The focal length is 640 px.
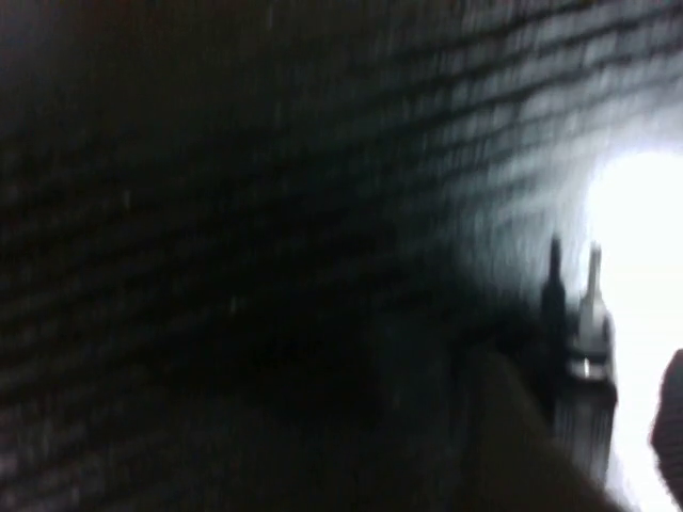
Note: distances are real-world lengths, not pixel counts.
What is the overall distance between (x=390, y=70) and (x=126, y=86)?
0.163 ft

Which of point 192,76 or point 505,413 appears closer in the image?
point 505,413

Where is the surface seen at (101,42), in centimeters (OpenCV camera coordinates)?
(-4.2, -4.0, 11.6)

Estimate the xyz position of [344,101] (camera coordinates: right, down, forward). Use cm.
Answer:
(0.1, -3.2, 12.5)

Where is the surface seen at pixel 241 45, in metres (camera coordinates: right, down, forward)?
(-0.018, -0.041, 0.121)

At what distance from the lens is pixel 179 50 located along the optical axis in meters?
0.12

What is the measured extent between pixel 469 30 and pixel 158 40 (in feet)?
0.20

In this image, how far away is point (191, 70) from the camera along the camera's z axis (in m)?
0.12

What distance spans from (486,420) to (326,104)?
69 mm

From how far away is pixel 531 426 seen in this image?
0.276 feet

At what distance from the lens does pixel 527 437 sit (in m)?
0.08

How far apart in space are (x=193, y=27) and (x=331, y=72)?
26mm

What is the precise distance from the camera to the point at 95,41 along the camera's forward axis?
11.6 centimetres

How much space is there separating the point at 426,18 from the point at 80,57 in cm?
6.5

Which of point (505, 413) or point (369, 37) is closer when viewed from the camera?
point (505, 413)

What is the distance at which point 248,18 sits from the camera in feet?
0.39

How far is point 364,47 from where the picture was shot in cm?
12.5

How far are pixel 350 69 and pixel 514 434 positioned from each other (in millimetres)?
76

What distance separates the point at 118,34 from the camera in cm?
11.6

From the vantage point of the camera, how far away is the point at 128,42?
0.12m
